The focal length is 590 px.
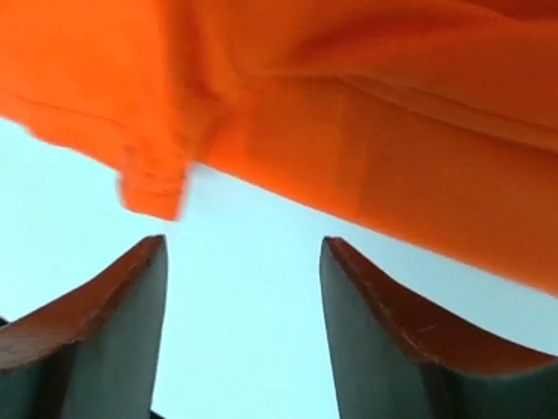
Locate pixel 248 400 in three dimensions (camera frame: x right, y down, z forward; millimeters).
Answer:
(-15, 90, 284)

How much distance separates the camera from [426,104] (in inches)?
5.61

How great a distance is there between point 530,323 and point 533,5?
9.2cm

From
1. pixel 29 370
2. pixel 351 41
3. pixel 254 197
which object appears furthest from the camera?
pixel 254 197

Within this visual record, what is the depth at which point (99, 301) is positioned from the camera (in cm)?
9.9

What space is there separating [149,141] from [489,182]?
0.355ft

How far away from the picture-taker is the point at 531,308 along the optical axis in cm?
16.8

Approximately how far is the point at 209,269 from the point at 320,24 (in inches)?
4.90

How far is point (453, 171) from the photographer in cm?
15.0

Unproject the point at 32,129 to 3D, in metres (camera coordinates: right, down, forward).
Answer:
(-0.102, -0.033, 0.235)

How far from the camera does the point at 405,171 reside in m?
0.157

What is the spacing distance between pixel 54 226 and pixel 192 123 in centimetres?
14.0

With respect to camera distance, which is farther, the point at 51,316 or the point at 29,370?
the point at 51,316

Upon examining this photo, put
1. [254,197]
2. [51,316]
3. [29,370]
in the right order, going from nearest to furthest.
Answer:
1. [29,370]
2. [51,316]
3. [254,197]

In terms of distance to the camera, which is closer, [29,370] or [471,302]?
[29,370]

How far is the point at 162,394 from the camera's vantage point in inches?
12.90

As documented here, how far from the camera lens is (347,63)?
0.144 metres

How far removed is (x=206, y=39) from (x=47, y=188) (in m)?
0.144

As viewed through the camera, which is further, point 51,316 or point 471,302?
point 471,302

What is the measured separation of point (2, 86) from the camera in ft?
0.735

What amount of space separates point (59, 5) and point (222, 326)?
147 millimetres

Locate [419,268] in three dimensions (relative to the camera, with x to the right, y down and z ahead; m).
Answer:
(0.042, 0.017, 0.180)

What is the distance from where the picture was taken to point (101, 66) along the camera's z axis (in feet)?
0.631
